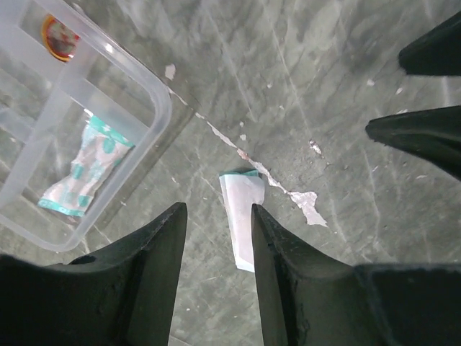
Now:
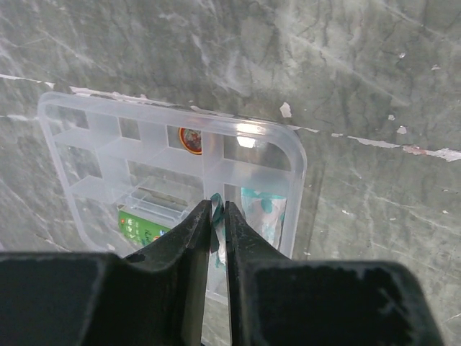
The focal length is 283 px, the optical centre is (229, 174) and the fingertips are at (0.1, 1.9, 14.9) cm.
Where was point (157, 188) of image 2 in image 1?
out of view
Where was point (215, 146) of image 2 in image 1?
[85, 62]
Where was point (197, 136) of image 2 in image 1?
[67, 40]
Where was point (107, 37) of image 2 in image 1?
out of view
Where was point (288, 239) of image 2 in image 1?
[114, 186]
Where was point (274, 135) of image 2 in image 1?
[149, 86]
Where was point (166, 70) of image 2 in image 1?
out of view
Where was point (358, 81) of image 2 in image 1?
[235, 85]
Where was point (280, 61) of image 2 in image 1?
[188, 28]
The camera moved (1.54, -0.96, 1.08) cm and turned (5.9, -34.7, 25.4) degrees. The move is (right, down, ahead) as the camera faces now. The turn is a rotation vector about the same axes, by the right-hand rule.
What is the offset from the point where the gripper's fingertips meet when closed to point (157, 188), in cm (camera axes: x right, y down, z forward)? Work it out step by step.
In image 1: out of view, so can't triangulate
Depth ~ 23.8 cm
Right of the camera = (x - centre x) * depth / focal length = (157 - 229) * 23.8 / 283 = -6.1 cm
Down from the camera = (y - centre y) * depth / focal length = (188 - 174) * 23.8 / 283 = 1.2 cm
Offset = (right, down, depth) - fingertips = (-6.1, 1.2, 23.8) - (0.1, 1.9, 14.9) = (-6.2, -0.7, 8.9) cm
Would the fingertips close on that exact spot? no
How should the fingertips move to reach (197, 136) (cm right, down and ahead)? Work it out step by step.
In image 1: (67, 40)
Lens distortion: small, but the shift is too small to rely on once the turn is undone
Depth ~ 18.5 cm
Right of the camera = (x - centre x) * depth / focal length = (197 - 229) * 18.5 / 283 = -2.1 cm
Down from the camera = (y - centre y) * depth / focal length = (136 - 174) * 18.5 / 283 = -2.5 cm
Offset = (right, down, depth) - fingertips = (-2.1, -2.5, 18.5) - (0.1, 1.9, 14.9) = (-2.2, -4.4, 3.6) cm
Would the fingertips close on that exact spot? no
